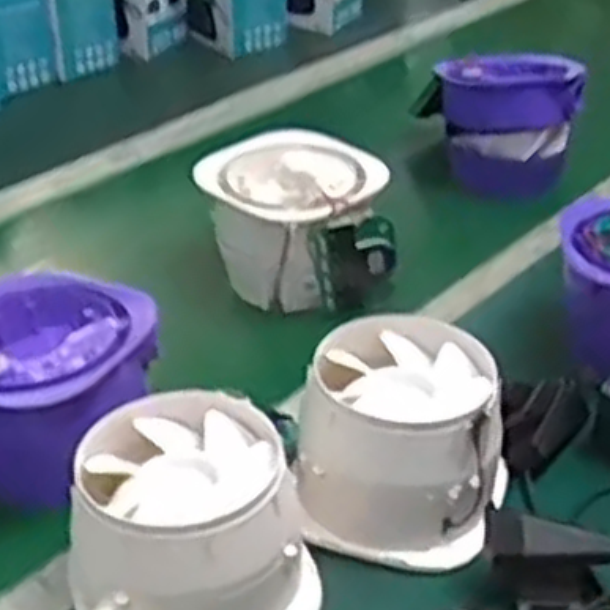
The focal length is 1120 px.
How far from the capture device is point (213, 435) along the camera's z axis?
0.664 meters

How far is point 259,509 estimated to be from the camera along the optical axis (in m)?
0.592

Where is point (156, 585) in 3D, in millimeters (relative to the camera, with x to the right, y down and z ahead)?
(-78, 148, 594)

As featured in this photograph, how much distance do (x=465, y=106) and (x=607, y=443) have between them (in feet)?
1.428

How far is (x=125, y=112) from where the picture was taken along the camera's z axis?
1367mm

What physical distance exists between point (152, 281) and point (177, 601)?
109.0 centimetres

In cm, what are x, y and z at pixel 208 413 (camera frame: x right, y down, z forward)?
(-5.6, 6.4, 66.8)

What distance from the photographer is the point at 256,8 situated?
137.9 cm

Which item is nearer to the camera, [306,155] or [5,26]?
[306,155]

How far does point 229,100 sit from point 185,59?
8.7 centimetres

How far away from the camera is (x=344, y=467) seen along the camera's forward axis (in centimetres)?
65.3

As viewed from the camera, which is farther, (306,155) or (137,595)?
(306,155)

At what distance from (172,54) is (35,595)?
2.798 feet

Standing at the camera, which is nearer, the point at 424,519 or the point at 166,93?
the point at 424,519

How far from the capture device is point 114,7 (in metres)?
1.336

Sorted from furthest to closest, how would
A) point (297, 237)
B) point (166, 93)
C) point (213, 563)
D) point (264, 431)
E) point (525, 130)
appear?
1. point (166, 93)
2. point (525, 130)
3. point (297, 237)
4. point (264, 431)
5. point (213, 563)

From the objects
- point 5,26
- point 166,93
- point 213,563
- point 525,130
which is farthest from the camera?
point 166,93

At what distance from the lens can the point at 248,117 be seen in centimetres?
134.4

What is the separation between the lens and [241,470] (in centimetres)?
63.7

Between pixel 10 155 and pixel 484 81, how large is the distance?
1.777 feet

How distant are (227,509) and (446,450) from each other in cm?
13.0

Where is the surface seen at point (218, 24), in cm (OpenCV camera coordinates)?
(-10.5, -34.1, 138.2)

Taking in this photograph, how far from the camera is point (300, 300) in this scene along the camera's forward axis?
2.945 ft
